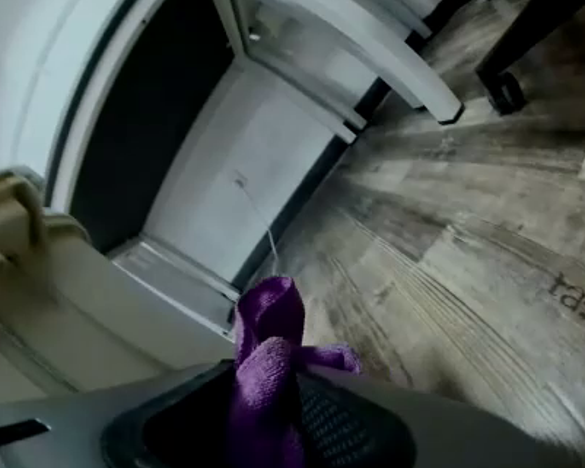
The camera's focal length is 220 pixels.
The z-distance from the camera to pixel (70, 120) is 0.3m.
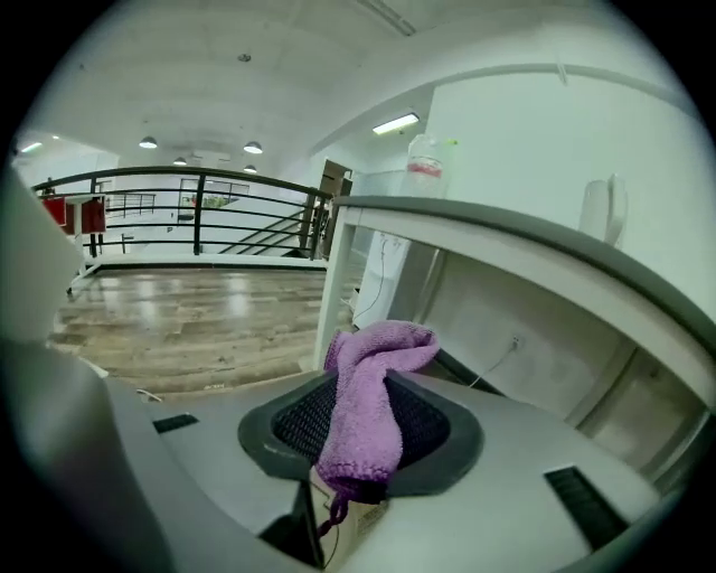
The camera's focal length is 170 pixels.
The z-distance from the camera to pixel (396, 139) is 3.1m.
